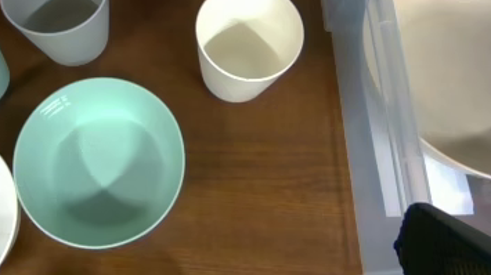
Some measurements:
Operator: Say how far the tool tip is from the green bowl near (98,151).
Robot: ~27.9 centimeters
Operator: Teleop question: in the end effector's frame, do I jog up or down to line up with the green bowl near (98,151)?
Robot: down
